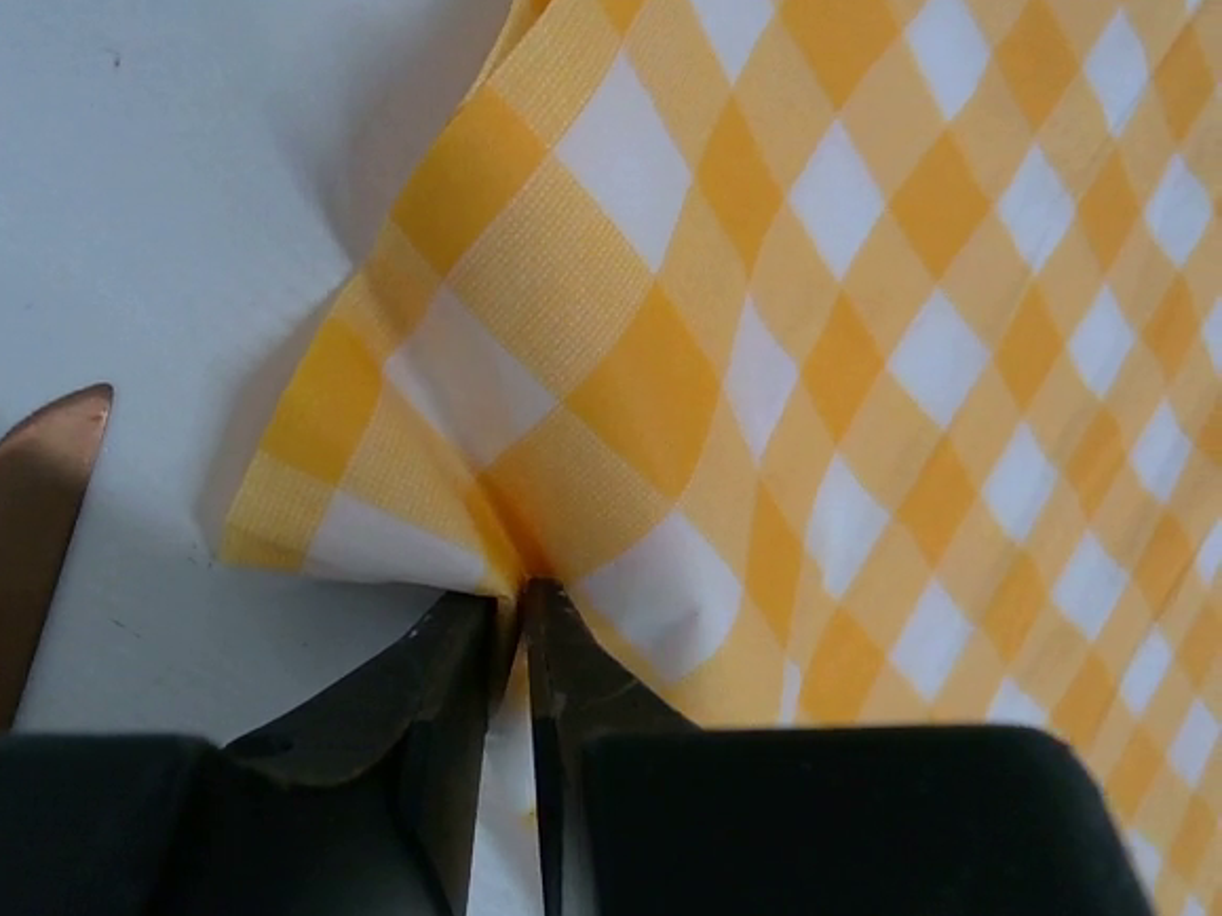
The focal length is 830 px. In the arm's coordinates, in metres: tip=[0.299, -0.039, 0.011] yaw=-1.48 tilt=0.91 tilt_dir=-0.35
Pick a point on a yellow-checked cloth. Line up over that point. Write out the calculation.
Yellow-checked cloth: pixel (784, 317)
Going straight down, the gripper lands at: (519, 593)
Gap right in the image ≈ 0.063 m
Gap up in the image ≈ 0.053 m
Image right, in the arm's axes = (cos(yaw), sin(yaw)) = (cos(-1.48), sin(-1.48)) = (0.091, -0.996)
Image up, in the arm's axes = (-sin(yaw), cos(yaw)) = (0.996, 0.091)
Move = gap right × image right + gap up × image up = 0.063 × (0.091, -0.996) + 0.053 × (0.996, 0.091) = (0.059, -0.058) m
New position = tip + move = (0.299, -0.039) + (0.059, -0.058) = (0.358, -0.097) m
Length of the move = √(0.059² + (-0.058)²) = 0.083 m
Lined up before moving (within 0.02 m)? 0.083 ≥ 0.02, so no
